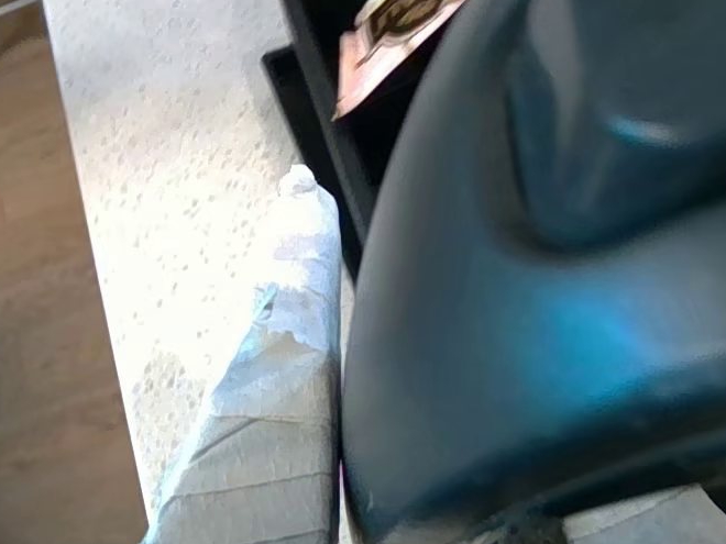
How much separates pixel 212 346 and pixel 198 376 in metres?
0.015

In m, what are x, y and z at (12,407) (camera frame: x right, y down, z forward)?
(-0.564, 0.218, 1.121)

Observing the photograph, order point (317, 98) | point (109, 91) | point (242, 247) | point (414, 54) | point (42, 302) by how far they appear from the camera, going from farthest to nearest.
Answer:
1. point (42, 302)
2. point (109, 91)
3. point (242, 247)
4. point (317, 98)
5. point (414, 54)

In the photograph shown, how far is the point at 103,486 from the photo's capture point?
1044 millimetres

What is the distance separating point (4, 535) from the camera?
103.4 cm

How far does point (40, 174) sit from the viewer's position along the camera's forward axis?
51.61 inches

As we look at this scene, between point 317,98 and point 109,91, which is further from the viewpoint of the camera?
point 109,91

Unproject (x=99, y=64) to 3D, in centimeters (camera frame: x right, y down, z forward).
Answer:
(-14.3, -11.3, 37.8)

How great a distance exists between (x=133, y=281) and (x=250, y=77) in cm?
12.2

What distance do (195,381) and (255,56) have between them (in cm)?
17.5

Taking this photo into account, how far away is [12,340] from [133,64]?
95.0 cm

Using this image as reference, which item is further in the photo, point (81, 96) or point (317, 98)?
point (81, 96)

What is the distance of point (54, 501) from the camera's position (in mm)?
1045

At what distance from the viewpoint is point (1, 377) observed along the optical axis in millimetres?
1145

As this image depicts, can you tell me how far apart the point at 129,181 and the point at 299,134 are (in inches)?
3.45

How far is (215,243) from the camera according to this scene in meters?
0.316

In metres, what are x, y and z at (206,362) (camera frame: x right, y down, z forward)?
(-0.065, 0.038, 0.295)

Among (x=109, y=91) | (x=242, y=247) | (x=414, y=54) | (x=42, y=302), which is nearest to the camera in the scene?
(x=414, y=54)

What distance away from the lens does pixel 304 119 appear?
0.325 metres

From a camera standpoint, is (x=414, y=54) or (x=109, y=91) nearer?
(x=414, y=54)

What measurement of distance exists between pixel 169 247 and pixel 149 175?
0.044 m

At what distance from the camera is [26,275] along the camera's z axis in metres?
1.220

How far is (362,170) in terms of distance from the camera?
0.258 m
